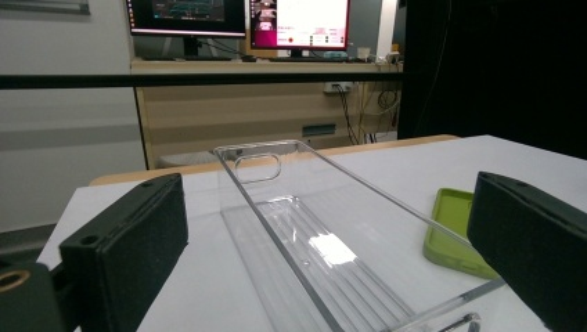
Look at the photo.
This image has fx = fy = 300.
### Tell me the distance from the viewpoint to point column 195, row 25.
That's 1635 mm.

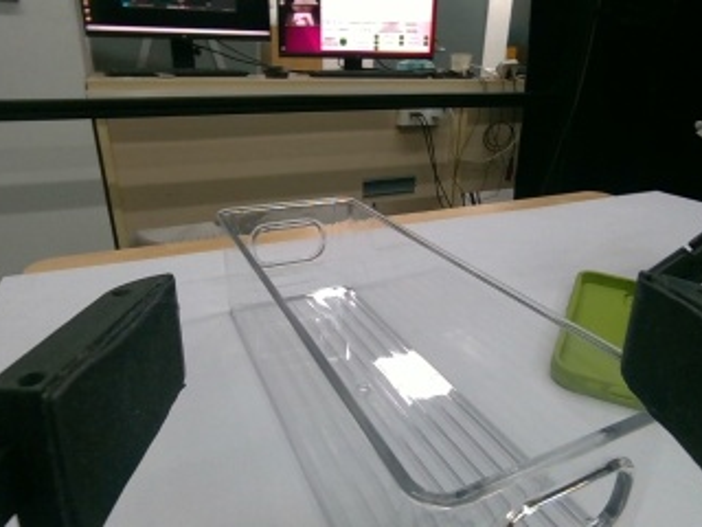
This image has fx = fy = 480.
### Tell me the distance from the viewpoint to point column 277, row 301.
That's 196 mm.

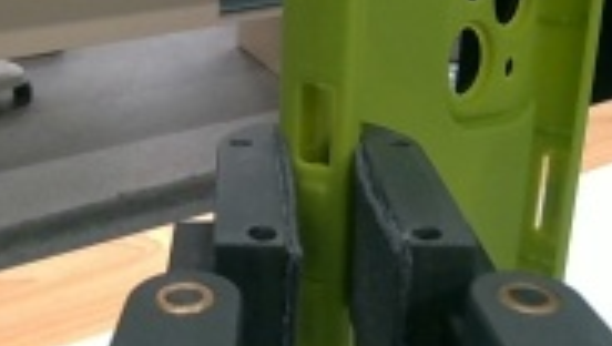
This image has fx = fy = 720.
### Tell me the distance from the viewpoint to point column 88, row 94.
That's 1878 mm.

